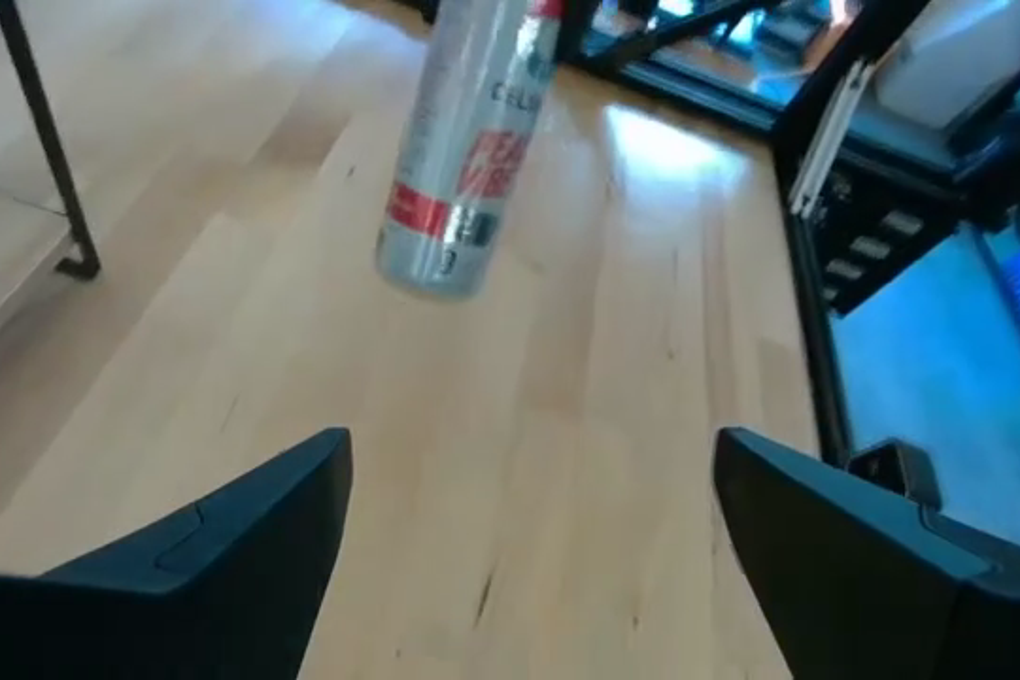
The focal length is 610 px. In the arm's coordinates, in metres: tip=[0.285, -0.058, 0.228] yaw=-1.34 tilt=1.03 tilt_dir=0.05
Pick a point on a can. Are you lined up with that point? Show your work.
Can: pixel (490, 63)
Spot straight below the gripper: (349, 673)
Error right in the image ~ 0.006 m
Error up in the image ~ 0.198 m
Image right, in the arm's axes = (cos(yaw), sin(yaw)) = (cos(-1.34), sin(-1.34)) = (0.229, -0.973)
Image up, in the arm's axes = (-sin(yaw), cos(yaw)) = (0.973, 0.229)
Move = error right * image right + error up * image up = 0.006 * (0.229, -0.973) + 0.198 * (0.973, 0.229) = (0.194, 0.040) m
New position = tip + move = (0.285, -0.058) + (0.194, 0.040) = (0.479, -0.018) m
Length of the move = sqrt(0.194**2 + 0.040**2) = 0.198 m
Lined up (within 0.02 m)? 0.198 >= 0.02, so no
